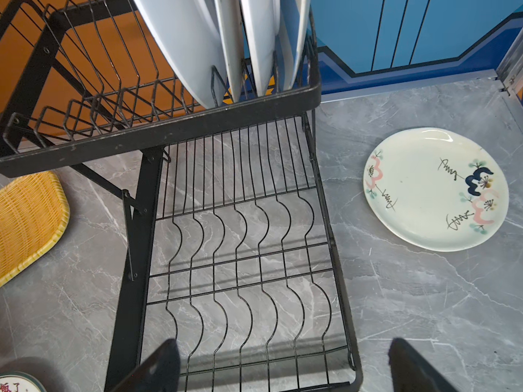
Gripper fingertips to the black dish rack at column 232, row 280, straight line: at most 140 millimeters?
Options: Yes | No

No

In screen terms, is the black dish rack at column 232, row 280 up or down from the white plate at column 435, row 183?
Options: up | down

down

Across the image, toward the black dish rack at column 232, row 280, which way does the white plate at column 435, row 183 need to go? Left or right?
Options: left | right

left

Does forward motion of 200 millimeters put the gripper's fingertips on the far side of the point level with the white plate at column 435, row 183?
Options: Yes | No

No

